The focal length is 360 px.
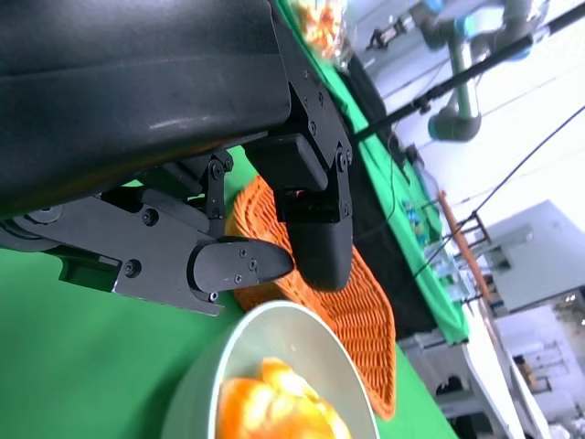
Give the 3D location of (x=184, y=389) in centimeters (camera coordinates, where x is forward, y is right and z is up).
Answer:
(23.5, -7.6, -11.1)

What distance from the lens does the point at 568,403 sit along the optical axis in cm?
512.7

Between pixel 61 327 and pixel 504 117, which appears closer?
pixel 61 327

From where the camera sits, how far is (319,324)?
0.33m

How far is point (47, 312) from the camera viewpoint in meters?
0.23

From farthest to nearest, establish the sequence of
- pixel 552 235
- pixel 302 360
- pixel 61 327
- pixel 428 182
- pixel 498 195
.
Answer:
1. pixel 498 195
2. pixel 428 182
3. pixel 552 235
4. pixel 302 360
5. pixel 61 327

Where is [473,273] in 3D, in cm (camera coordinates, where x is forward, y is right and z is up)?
(115.3, 56.6, -17.0)

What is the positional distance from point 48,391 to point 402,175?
3.779 feet

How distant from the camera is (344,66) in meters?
0.96

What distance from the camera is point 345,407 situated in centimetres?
35.2

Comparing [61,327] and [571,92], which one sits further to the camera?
[571,92]

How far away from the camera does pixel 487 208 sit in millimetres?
2063

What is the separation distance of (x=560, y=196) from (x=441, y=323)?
1.43 m

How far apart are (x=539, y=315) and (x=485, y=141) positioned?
15.647ft

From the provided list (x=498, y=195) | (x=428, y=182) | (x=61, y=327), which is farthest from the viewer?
(x=498, y=195)

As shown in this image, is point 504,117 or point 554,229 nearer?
point 554,229

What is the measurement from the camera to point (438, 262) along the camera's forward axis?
105.2 centimetres

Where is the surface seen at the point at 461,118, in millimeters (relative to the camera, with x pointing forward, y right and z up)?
(1434, 653, 411)

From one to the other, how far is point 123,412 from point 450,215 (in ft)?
3.90

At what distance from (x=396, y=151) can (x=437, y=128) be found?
1.136 feet

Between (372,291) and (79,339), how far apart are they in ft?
1.24

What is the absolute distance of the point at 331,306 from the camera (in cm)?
52.0

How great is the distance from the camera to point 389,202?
3.149 ft
